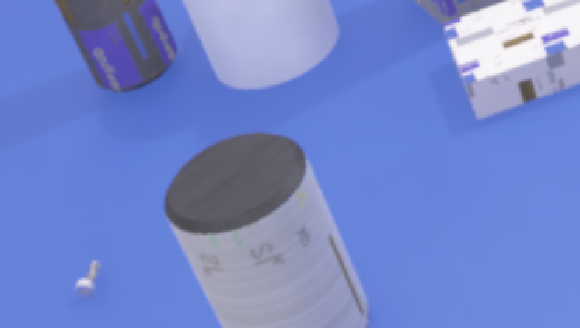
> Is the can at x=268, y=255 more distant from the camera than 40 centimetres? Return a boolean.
True
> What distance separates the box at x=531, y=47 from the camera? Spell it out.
Ninety-one centimetres.
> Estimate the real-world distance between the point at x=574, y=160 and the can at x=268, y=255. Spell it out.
Twenty-one centimetres.
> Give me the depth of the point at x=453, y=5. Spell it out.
Ninety-nine centimetres.
